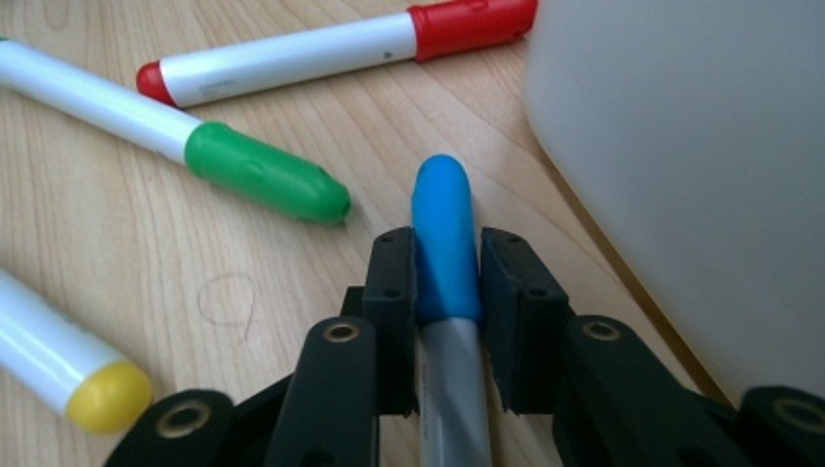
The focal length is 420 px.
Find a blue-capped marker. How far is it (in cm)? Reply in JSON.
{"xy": [444, 255], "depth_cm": 9.1}
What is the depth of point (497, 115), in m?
0.14
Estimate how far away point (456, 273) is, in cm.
8.9
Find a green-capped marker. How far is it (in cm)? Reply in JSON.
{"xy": [263, 174], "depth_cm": 11.0}
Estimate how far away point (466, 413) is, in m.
0.08
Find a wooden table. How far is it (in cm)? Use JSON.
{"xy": [292, 283], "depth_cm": 11.3}
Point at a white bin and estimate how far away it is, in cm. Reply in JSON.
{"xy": [701, 166], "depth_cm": 7.5}
